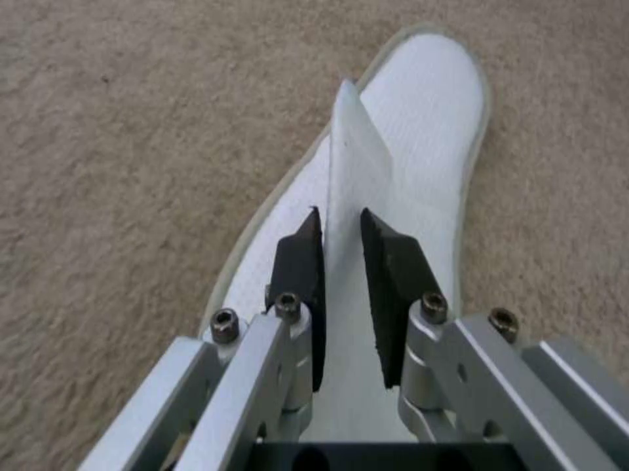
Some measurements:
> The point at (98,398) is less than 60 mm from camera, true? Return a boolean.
False
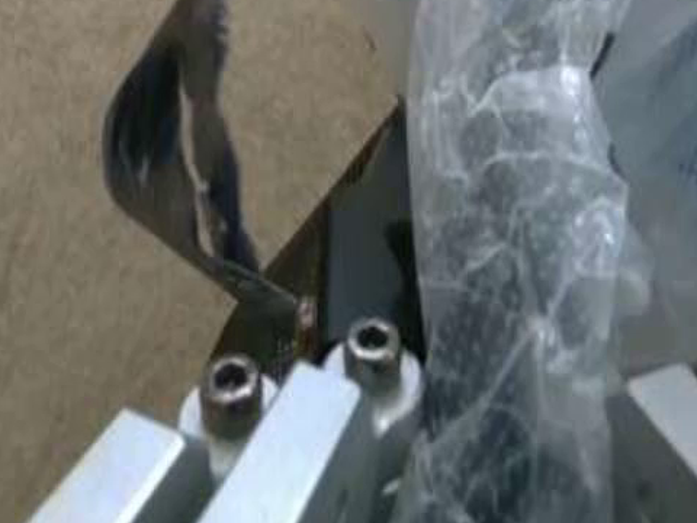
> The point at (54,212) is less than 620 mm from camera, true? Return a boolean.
True
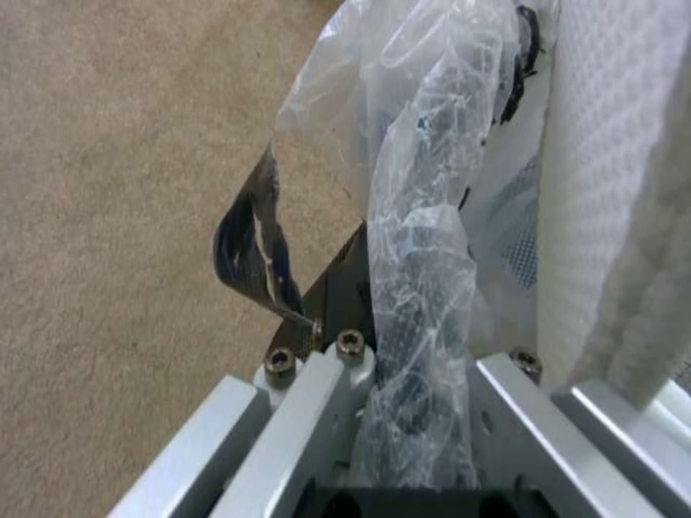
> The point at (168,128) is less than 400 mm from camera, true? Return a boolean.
False
